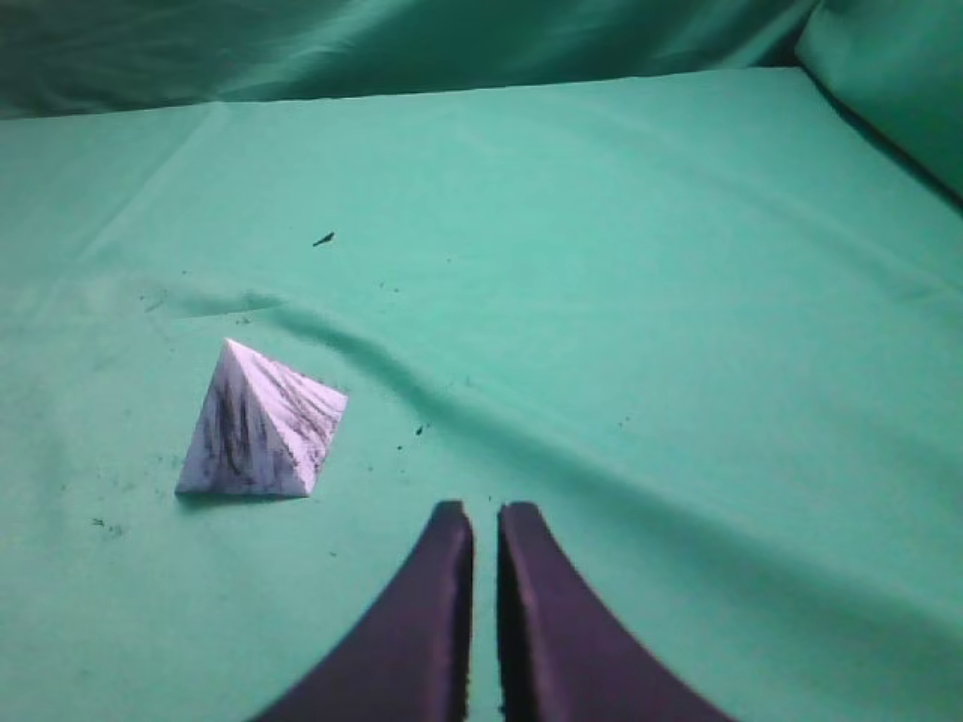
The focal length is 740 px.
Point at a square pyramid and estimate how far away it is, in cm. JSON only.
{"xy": [268, 420], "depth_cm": 29.9}
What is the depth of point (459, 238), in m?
0.44
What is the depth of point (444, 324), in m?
0.38
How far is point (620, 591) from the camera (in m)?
0.26
